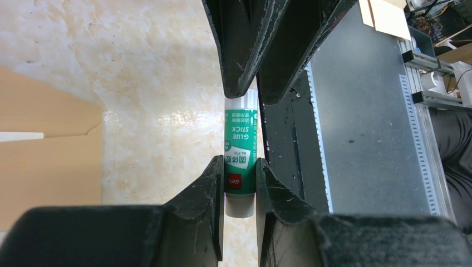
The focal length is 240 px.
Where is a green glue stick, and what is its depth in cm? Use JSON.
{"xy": [240, 107], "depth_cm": 13.2}
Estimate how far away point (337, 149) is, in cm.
47.3
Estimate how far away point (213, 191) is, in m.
0.09
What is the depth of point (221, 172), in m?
0.12
